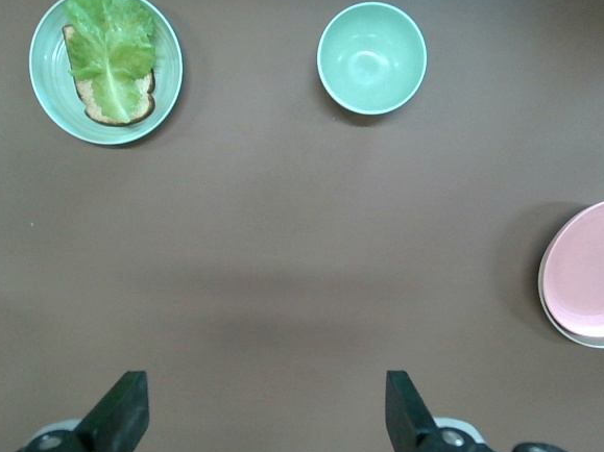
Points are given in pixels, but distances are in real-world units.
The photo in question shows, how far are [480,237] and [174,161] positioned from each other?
440mm

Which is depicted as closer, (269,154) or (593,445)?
(269,154)

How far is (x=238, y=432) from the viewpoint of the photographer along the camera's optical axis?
0.592 m

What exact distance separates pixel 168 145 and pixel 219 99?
9.4cm

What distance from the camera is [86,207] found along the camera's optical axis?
558 millimetres

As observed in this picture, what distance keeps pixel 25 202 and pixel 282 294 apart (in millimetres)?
384

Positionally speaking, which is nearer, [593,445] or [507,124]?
[507,124]

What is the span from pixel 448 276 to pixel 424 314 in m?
0.063

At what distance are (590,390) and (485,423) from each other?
0.160m

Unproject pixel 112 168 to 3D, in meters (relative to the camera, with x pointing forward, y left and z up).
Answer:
(0.554, 0.264, 0.080)

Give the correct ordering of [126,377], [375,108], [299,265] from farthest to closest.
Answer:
[299,265], [375,108], [126,377]

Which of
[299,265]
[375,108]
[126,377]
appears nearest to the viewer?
[126,377]

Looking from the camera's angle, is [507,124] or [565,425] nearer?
[507,124]

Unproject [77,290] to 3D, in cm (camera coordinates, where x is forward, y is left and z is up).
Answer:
(56.9, 32.1, -9.2)

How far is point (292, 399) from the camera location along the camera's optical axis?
23.17 inches

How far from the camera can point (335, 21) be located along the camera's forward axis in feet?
1.636

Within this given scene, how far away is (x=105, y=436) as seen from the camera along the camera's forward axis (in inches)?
4.58

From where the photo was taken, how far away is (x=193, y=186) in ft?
1.833

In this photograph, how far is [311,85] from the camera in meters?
0.549

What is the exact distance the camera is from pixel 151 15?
0.522 meters

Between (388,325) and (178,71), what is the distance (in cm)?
45.3

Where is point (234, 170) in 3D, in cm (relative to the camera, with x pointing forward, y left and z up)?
(55.7, 9.4, 7.7)

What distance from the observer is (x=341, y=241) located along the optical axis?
1.866 feet
